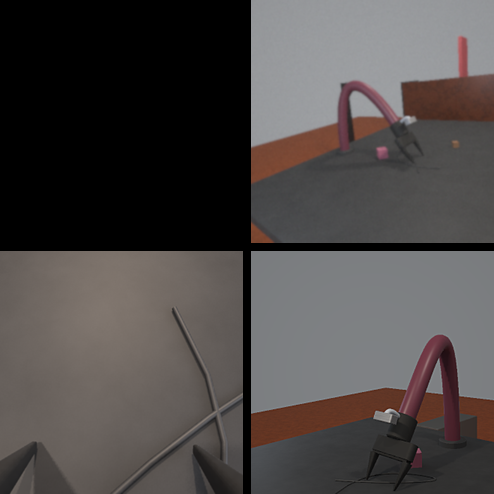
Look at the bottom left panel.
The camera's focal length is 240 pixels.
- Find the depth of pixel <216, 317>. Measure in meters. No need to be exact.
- about 0.20 m
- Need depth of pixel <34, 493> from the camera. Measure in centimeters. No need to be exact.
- about 14 cm
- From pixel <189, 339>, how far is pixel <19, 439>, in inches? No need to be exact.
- about 5 in
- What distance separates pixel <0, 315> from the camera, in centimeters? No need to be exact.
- about 19 cm
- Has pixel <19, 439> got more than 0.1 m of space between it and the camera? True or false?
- true
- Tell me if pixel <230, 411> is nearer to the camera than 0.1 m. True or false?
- false
